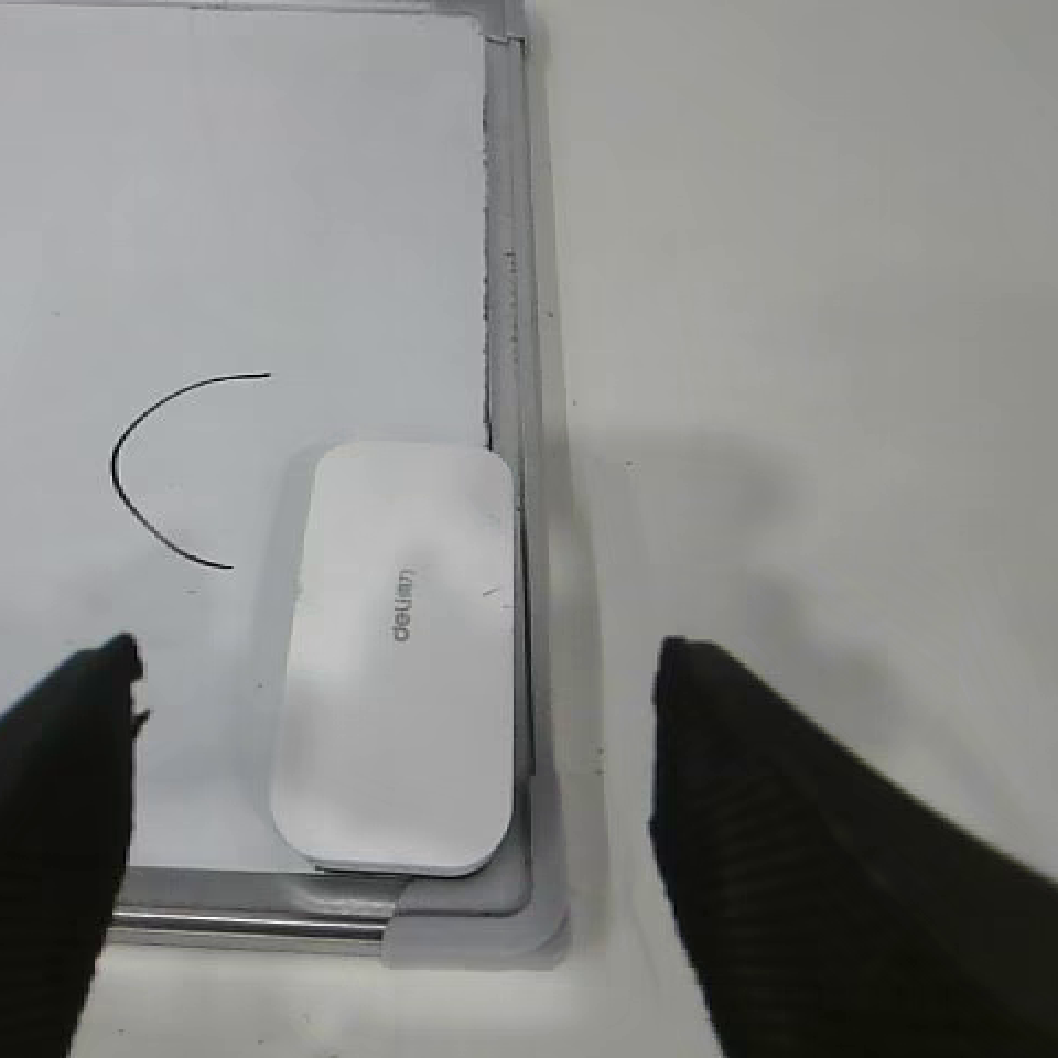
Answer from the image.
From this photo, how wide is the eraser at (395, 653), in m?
About 0.060 m across.

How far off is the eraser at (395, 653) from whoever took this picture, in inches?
It's roughly 11.3 in from the lens.

